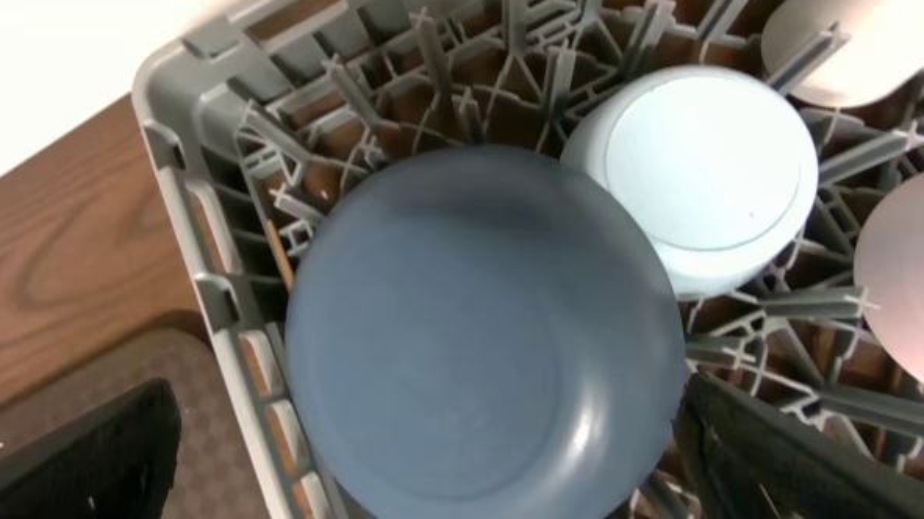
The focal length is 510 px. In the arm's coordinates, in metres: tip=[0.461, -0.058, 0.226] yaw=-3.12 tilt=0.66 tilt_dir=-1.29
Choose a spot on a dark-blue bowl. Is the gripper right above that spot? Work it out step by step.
Dark-blue bowl: pixel (469, 332)
Going straight down, the gripper lands at: (477, 376)
Gap right in the image ≈ -0.003 m
Gap up in the image ≈ 0.018 m
Image right, in the arm's axes = (cos(yaw), sin(yaw)) = (cos(-3.12), sin(-3.12)) = (-1.000, -0.022)
Image up, in the arm's axes = (-sin(yaw), cos(yaw)) = (0.022, -1.000)
Move = gap right * image right + gap up * image up = -0.003 * (-1.000, -0.022) + 0.018 * (0.022, -1.000) = (0.003, -0.018) m
Target = tip + move = (0.461, -0.058) + (0.003, -0.018) = (0.464, -0.076) m
Distance to move = sqrt(0.003^2 + (-0.018)^2) = 0.018 m
Lined up (within 0.02 m)? 0.018 < 0.02, so yes
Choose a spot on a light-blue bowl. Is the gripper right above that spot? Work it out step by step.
Light-blue bowl: pixel (699, 168)
Going straight down, the gripper lands at: (477, 376)
Gap right in the image ≈ 0.098 m
Gap up in the image ≈ 0.089 m
Image right, in the arm's axes = (cos(yaw), sin(yaw)) = (cos(-3.12), sin(-3.12)) = (-1.000, -0.022)
Image up, in the arm's axes = (-sin(yaw), cos(yaw)) = (0.022, -1.000)
Move = gap right * image right + gap up * image up = 0.098 * (-1.000, -0.022) + 0.089 * (0.022, -1.000) = (-0.096, -0.091) m
Target = tip + move = (0.461, -0.058) + (-0.096, -0.091) = (0.365, -0.149) m
Distance to move = sqrt((-0.096)^2 + (-0.091)^2) = 0.132 m
Lined up (within 0.02 m)? 0.132 >= 0.02, so no
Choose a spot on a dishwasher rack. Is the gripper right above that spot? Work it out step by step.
Dishwasher rack: pixel (180, 113)
Going straight down, the gripper lands at: (477, 376)
Gap right in the image ≈ -0.182 m
Gap up in the image ≈ 0.150 m
Image right, in the arm's axes = (cos(yaw), sin(yaw)) = (cos(-3.12), sin(-3.12)) = (-1.000, -0.022)
Image up, in the arm's axes = (-sin(yaw), cos(yaw)) = (0.022, -1.000)
Move = gap right * image right + gap up * image up = -0.182 * (-1.000, -0.022) + 0.150 * (0.022, -1.000) = (0.185, -0.146) m
Target = tip + move = (0.461, -0.058) + (0.185, -0.146) = (0.646, -0.204) m
Distance to move = sqrt(0.185^2 + (-0.146)^2) = 0.236 m
Lined up (within 0.02 m)? 0.236 >= 0.02, so no
